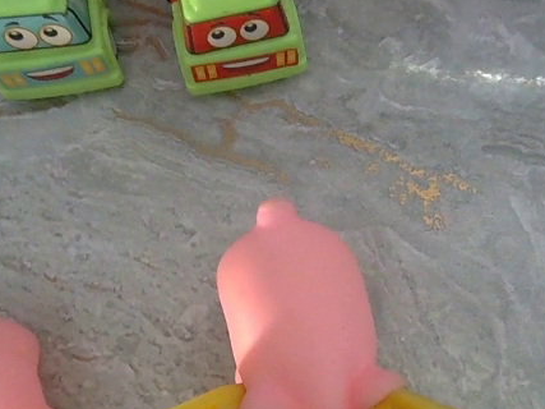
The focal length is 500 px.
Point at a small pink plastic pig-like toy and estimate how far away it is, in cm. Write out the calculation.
Pixel: (292, 294)
Edges: (236, 366), (370, 313)
Apparent size = sqrt((370 - 236)^2 + (366 - 313)^2) = 144 px
Physical size: about 2.6 cm
Depth = focal length * physical size / apparent size = 500 * 2.6 / 144 = 9.0 cm
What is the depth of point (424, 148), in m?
0.123
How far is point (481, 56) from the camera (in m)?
0.126
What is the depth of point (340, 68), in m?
0.127
